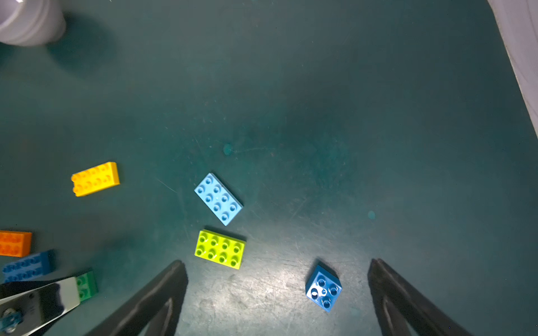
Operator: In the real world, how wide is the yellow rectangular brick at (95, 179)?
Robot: 0.036 m
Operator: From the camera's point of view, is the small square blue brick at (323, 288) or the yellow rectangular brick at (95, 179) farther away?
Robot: The yellow rectangular brick
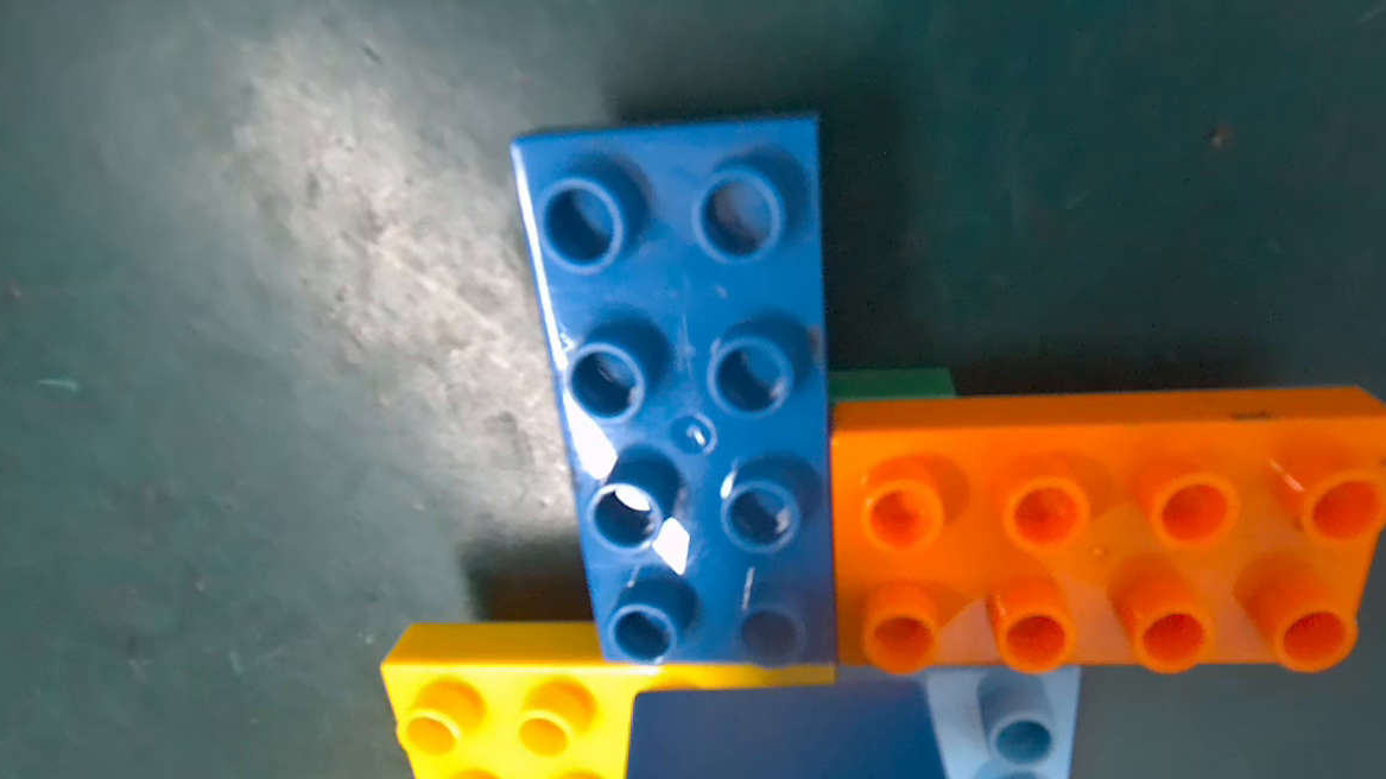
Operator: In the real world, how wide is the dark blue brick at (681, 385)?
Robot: 0.032 m
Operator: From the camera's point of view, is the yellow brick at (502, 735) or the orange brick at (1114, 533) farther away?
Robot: The yellow brick
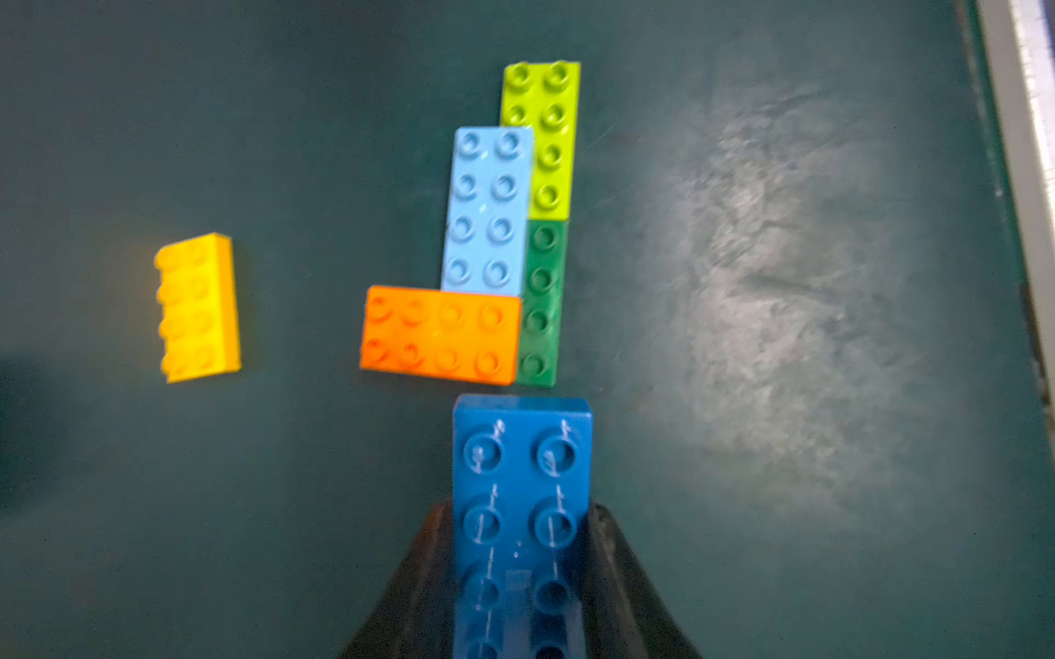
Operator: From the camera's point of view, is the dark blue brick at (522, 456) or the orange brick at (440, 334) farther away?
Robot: The orange brick
